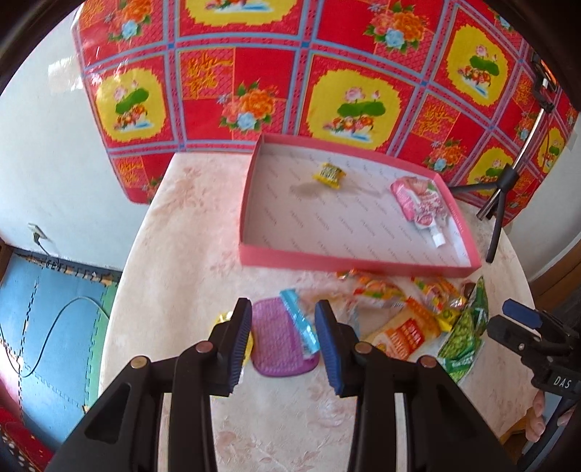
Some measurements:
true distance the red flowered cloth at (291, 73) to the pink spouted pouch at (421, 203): 8 inches
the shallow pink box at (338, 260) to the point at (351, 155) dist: 7 inches
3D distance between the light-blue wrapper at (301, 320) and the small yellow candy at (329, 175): 7 inches
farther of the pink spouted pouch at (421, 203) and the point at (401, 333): the pink spouted pouch at (421, 203)
